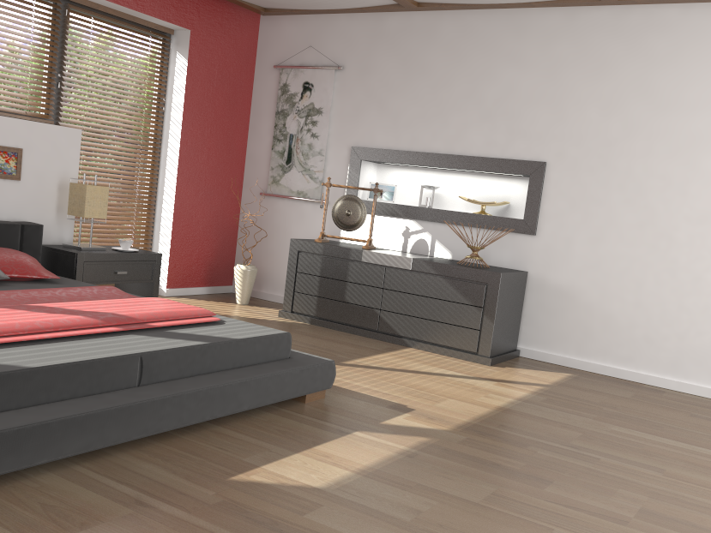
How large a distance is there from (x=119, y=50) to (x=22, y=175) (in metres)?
1.36

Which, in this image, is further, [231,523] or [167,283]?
[167,283]

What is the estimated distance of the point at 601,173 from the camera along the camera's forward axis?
5.07m

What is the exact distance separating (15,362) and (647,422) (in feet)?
9.96

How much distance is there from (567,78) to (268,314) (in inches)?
108

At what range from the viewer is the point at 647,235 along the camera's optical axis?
4.92 m

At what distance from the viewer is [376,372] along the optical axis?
432 centimetres

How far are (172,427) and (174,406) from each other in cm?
8

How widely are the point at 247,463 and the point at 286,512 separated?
0.41 meters

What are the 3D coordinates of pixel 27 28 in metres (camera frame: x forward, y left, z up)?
(5.06, 2.17, 1.57)

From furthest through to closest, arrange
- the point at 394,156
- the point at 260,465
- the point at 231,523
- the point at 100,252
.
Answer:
the point at 394,156 > the point at 100,252 > the point at 260,465 > the point at 231,523

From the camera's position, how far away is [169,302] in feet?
12.0

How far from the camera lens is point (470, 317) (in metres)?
4.98

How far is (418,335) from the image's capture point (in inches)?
204

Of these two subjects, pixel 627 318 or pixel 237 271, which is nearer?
pixel 627 318

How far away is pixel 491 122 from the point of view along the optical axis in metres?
5.48

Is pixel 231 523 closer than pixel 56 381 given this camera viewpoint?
Yes

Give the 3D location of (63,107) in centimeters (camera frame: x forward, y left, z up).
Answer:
(532, 204, 111)

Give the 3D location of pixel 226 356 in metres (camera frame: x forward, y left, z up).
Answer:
(3.18, 0.54, -0.38)

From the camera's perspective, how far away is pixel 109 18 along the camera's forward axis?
217 inches

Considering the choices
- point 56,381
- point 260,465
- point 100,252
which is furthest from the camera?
point 100,252

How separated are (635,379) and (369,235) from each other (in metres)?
2.11

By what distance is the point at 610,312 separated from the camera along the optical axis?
5.05 m
